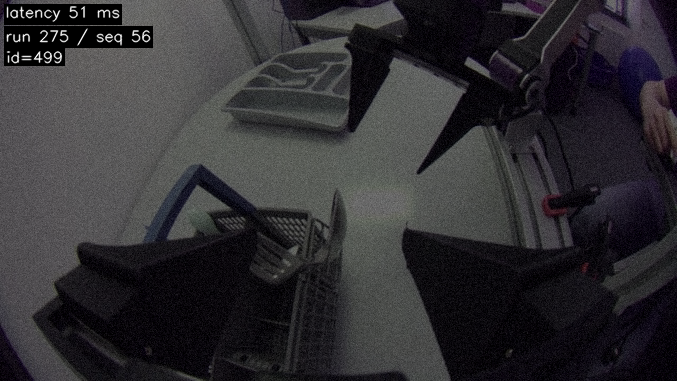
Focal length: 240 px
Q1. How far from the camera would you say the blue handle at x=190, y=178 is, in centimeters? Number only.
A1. 16.6

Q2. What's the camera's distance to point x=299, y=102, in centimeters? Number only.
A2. 53.6

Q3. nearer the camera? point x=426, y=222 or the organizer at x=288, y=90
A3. point x=426, y=222

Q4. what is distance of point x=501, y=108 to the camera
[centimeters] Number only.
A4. 14.5

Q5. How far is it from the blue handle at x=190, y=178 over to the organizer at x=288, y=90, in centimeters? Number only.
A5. 40.8

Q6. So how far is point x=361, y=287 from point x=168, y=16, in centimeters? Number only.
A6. 104.8

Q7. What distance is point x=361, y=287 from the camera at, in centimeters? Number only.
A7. 27.7

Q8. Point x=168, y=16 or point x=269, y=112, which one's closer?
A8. point x=269, y=112

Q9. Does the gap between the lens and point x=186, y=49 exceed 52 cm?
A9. Yes

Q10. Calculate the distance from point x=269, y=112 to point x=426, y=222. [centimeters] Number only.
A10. 37.5

